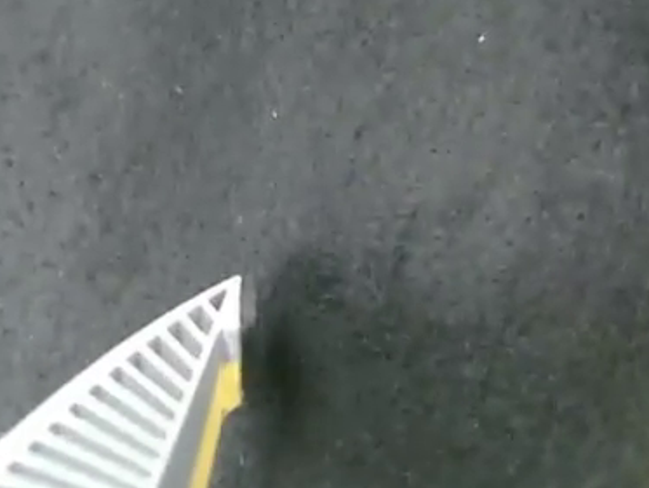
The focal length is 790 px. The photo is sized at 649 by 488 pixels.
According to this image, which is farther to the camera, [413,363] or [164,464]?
[413,363]

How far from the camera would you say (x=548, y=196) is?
13.8 centimetres

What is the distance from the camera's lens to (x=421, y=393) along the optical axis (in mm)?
138

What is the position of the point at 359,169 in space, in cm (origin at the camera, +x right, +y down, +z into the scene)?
(0.6, -1.3, 13.7)

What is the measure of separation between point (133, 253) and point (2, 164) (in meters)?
0.027

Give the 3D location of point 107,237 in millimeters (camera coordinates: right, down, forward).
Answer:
(-38, -1, 135)

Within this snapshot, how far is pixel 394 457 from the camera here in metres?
0.139

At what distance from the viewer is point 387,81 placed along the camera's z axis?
5.36 inches

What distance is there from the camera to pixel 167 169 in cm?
13.5

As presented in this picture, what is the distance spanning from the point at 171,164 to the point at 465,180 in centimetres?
5.1

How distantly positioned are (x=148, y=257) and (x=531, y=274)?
2.59 inches

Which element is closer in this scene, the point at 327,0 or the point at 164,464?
the point at 164,464

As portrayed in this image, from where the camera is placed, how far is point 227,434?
0.451ft

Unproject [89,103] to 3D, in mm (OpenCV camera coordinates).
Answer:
(-41, -24, 134)

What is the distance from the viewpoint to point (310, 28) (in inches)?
5.32

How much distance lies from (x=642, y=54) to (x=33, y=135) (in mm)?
106

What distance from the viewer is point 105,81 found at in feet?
0.441

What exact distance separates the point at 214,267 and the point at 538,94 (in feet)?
0.207

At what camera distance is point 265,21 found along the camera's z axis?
13.5 centimetres

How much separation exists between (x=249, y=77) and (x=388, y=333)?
5.0 cm
